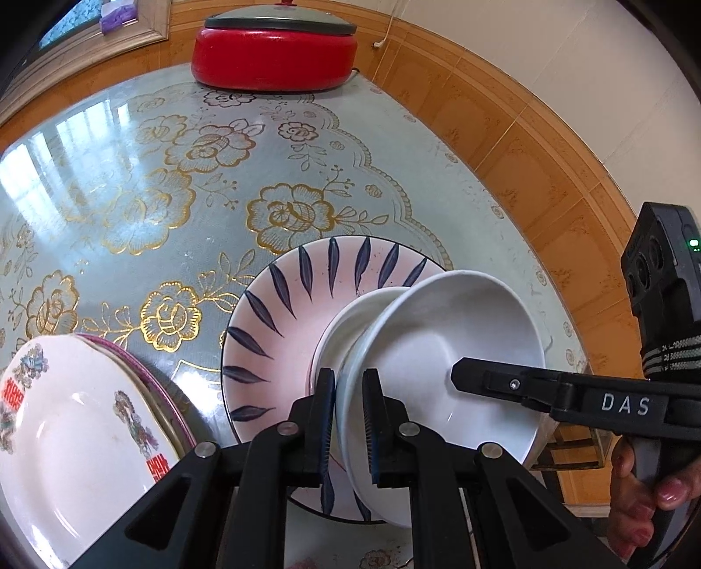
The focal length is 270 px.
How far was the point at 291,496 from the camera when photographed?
4.09 inches

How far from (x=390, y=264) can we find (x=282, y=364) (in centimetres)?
10.2

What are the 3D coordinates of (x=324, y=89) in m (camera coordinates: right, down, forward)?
(-0.047, -0.416, 0.393)

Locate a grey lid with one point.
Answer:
(281, 19)

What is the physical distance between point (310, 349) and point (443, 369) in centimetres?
9.4

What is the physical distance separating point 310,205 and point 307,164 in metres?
0.068

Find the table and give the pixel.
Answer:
(132, 175)

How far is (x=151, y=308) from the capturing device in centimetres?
17.0

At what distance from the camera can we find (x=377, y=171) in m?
0.310

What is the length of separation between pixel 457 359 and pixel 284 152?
0.287 m

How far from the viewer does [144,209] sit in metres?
0.197

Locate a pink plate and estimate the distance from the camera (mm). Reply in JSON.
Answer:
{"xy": [281, 324], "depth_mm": 172}

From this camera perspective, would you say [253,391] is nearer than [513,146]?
Yes

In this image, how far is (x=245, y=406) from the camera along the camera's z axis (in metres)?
0.125

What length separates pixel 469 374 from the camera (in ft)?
0.430

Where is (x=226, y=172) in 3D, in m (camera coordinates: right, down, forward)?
(-0.131, -0.143, 0.242)

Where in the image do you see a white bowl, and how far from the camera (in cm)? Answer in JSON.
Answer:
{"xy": [438, 342], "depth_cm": 14.5}

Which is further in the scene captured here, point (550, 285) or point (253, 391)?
point (550, 285)

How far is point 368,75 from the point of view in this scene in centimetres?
116.9

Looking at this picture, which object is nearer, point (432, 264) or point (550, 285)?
point (432, 264)

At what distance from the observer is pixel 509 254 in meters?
0.331
